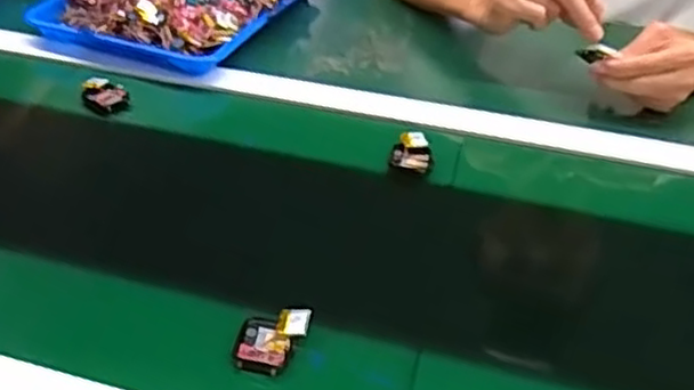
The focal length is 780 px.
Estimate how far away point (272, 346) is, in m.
0.519
